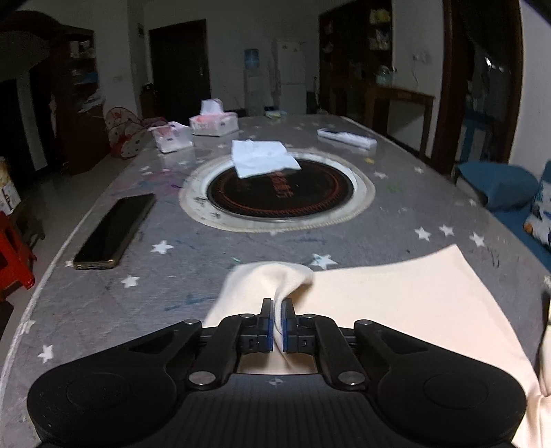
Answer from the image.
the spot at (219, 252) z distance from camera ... 27.1 centimeters
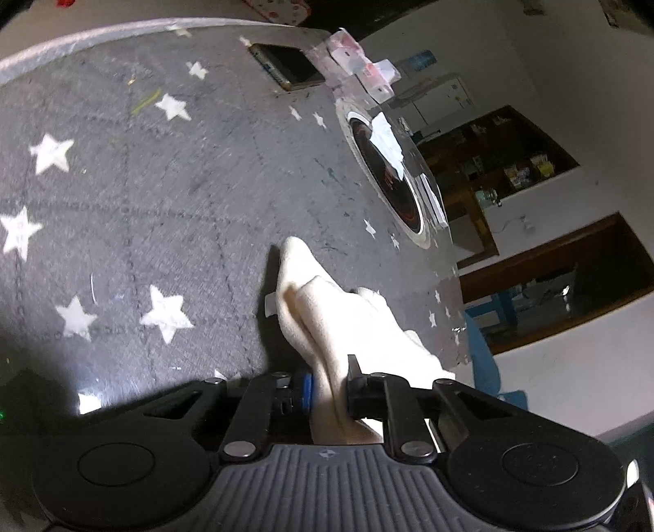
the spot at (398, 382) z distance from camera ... 10.0 centimeters
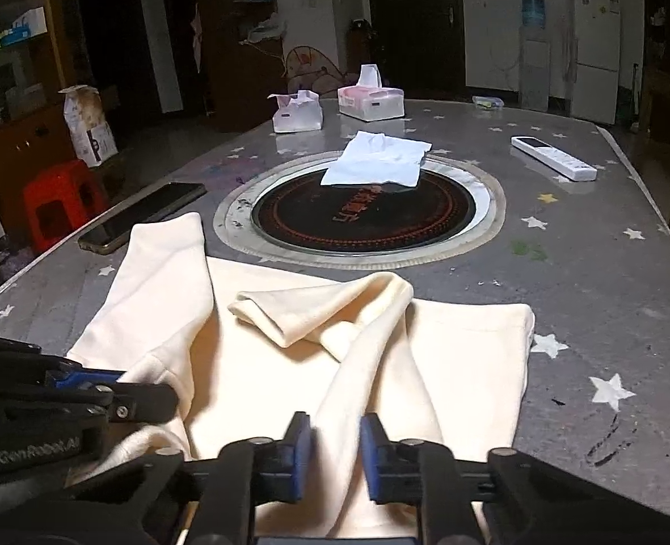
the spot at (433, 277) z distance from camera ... 31.4 centimeters
